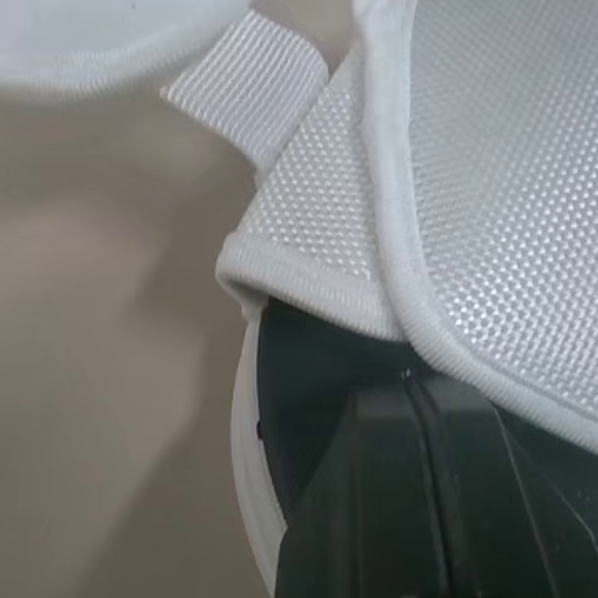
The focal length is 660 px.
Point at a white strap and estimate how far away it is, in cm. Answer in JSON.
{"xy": [257, 84], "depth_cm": 10.7}
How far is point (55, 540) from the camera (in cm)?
10.0
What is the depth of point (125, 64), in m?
0.104
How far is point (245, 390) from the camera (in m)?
0.107
